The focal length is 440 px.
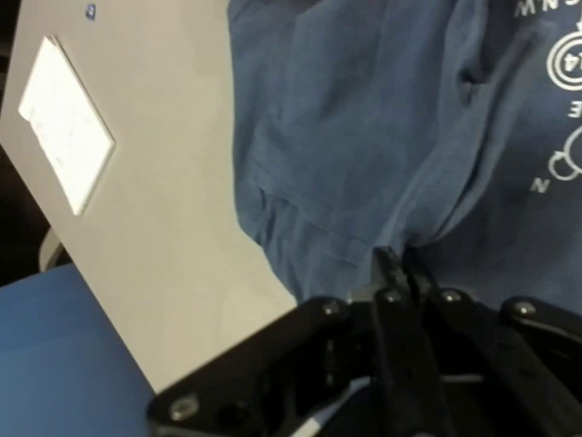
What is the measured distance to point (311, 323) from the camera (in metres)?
0.113

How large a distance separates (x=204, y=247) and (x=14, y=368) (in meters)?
0.454

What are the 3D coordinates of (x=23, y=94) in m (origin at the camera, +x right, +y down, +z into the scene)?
(-0.401, -0.185, 0.688)

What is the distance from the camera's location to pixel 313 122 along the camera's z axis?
33.6 centimetres

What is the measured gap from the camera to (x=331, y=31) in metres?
0.306

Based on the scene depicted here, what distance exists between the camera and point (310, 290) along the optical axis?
34.9cm

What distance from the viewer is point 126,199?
0.538m

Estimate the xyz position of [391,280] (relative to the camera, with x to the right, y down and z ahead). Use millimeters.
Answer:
(32, 19, 138)

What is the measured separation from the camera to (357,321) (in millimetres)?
123

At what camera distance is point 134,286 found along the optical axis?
544 millimetres

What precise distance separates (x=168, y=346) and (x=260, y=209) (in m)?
0.224

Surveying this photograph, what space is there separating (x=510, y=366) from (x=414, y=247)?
77 millimetres

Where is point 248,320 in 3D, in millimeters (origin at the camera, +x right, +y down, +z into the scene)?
(-39, 96, 419)

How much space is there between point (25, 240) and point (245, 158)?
6.809 ft

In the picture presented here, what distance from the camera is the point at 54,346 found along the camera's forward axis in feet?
2.386

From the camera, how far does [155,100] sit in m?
0.485

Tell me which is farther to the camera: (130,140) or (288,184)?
(130,140)

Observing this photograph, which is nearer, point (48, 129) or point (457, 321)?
point (457, 321)

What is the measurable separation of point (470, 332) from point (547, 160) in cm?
15.6

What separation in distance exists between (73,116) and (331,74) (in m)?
0.419

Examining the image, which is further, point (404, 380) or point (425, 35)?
point (425, 35)

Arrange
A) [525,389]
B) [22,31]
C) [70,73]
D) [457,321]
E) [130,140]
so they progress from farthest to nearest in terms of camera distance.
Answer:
1. [22,31]
2. [70,73]
3. [130,140]
4. [457,321]
5. [525,389]

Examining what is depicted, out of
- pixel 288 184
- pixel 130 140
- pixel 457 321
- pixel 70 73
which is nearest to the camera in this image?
pixel 457 321
